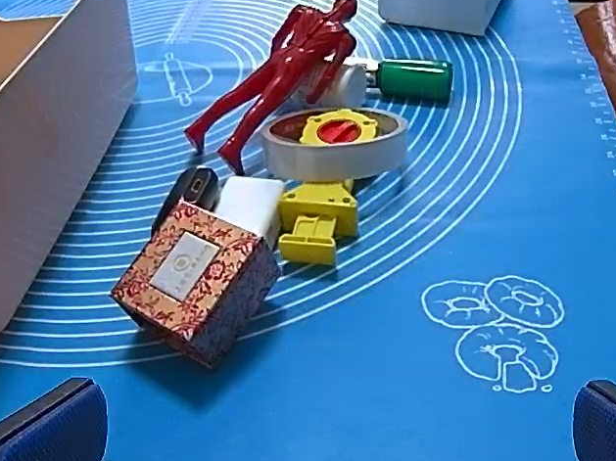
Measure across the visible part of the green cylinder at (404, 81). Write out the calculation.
Actual span ≈ 5.2 cm
Edges: (375, 80), (451, 83)
Apparent span = √((451 − 375)² + (83 − 80)²) = 76 px
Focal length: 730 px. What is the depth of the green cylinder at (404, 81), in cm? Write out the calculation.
Distance from the camera = focal length × actual span / apparent span = 730 × 5.2 / 76 = 49.9 cm
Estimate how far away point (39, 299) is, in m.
0.368
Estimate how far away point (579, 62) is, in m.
0.534
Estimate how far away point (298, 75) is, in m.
0.452
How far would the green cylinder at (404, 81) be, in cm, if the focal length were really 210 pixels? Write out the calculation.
Distance from the camera = focal length × actual span / apparent span = 210 × 5.2 / 76 = 14.4 cm
